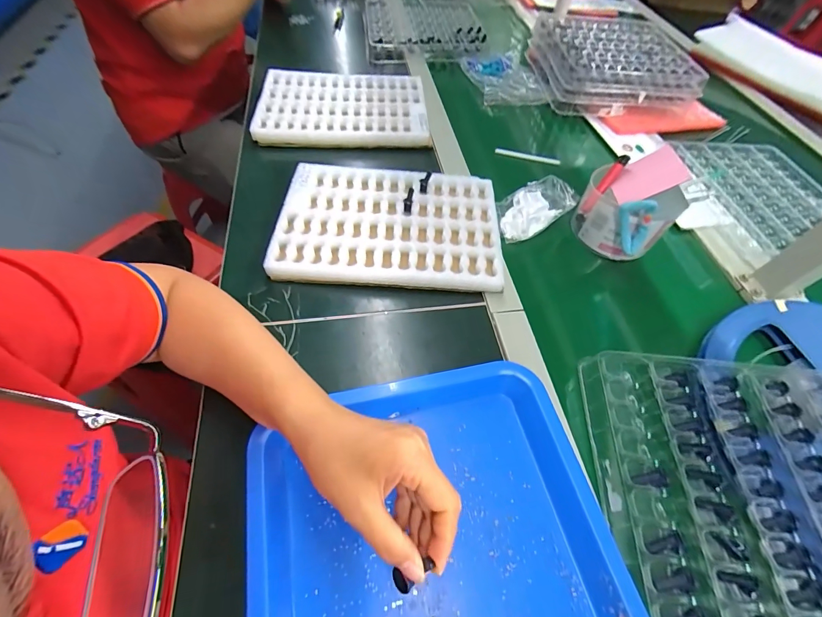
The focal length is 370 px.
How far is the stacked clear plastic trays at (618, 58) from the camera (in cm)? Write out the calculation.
Edge pixels: (530, 65), (707, 73)
Actual size: about 34.6 cm
Size in pixels = sqrt((707 - 530)^2 + (73 - 65)^2) = 177 px
Distance from the camera = focal length * actual size / size in pixels = 370 * 34.6 / 177 = 72.3 cm
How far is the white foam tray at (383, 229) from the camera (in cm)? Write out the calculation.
Edge pixels: (275, 224), (500, 236)
Actual size: about 29.0 cm
Size in pixels = sqrt((500 - 275)^2 + (236 - 224)^2) = 225 px
Distance from the camera = focal length * actual size / size in pixels = 370 * 29.0 / 225 = 47.7 cm
